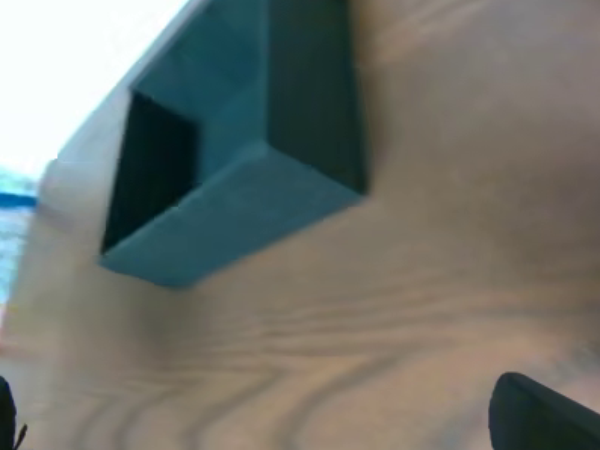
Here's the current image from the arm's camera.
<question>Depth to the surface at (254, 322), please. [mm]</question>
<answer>328 mm.</answer>
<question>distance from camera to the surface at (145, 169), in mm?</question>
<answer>422 mm.</answer>
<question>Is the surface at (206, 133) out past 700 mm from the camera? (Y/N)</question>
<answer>N.</answer>
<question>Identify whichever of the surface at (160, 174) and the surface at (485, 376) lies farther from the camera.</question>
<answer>The surface at (160, 174).</answer>
